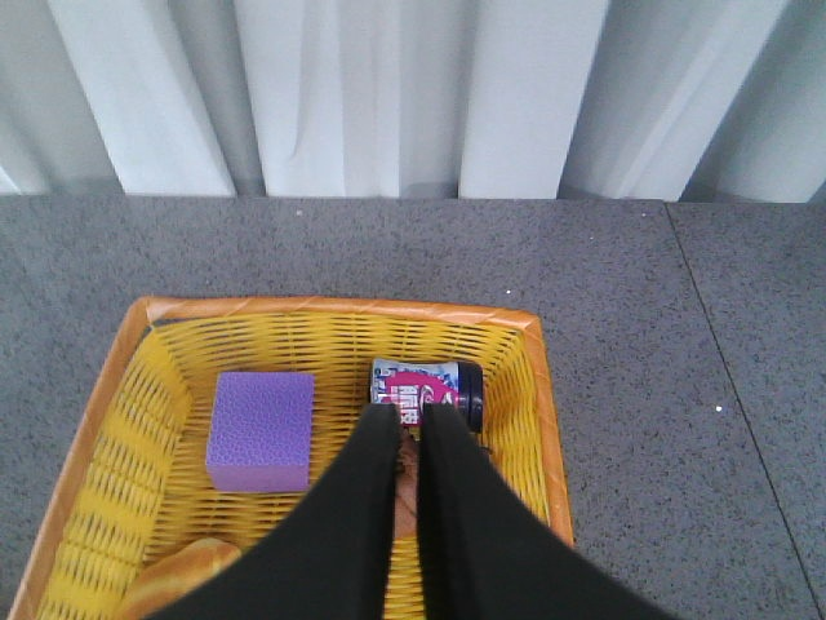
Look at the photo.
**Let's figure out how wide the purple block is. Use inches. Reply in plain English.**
My estimate is 2.3 inches.

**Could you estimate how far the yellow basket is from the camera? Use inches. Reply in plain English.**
About 15.7 inches from the camera.

